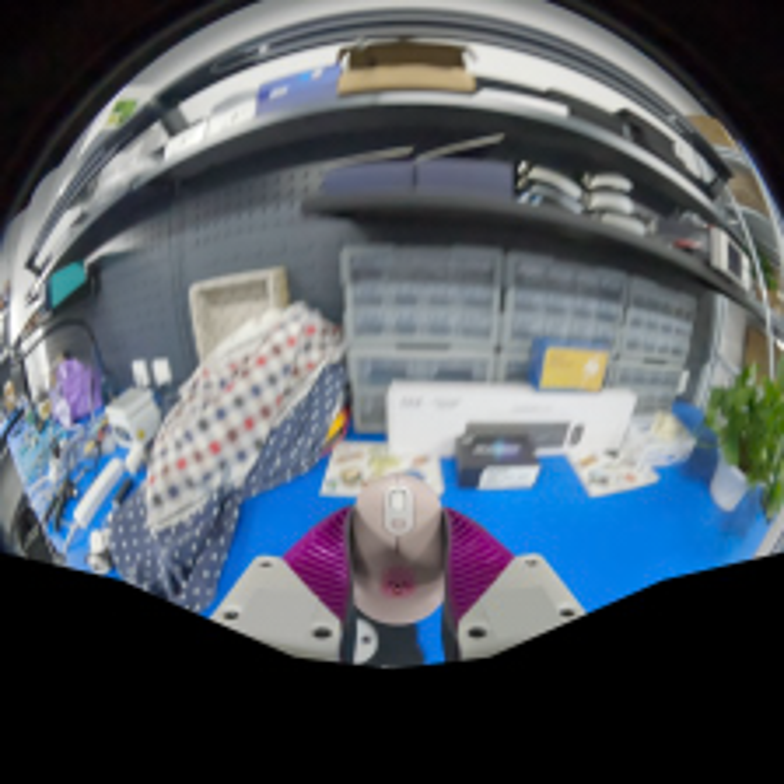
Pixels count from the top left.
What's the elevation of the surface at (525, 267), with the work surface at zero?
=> approx. 36.2 cm
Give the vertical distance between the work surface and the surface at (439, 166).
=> approx. 52.2 cm
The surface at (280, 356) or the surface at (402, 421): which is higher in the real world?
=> the surface at (280, 356)
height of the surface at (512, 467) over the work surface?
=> approx. 4.9 cm
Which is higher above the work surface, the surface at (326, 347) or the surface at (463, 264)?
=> the surface at (463, 264)
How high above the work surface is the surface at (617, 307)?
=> approx. 31.2 cm
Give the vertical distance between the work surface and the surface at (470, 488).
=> approx. 0.0 cm
